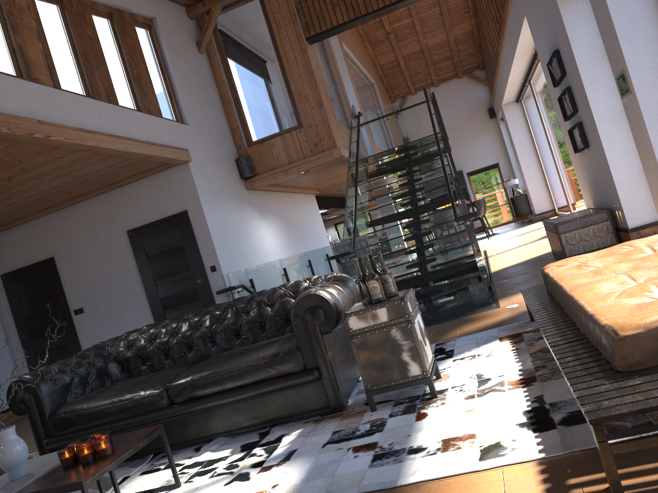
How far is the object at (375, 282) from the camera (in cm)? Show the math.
Opposite edges: (365, 255), (379, 302)
Physical span ≈ 29.3 cm
Span in the image = √((379 - 365)² + (302 - 255)²) = 49 px
Focal length ≈ 570 px
Distance from the camera = focal length × physical span / span in the image = 570 × 29.3 / 49 = 340.8 cm
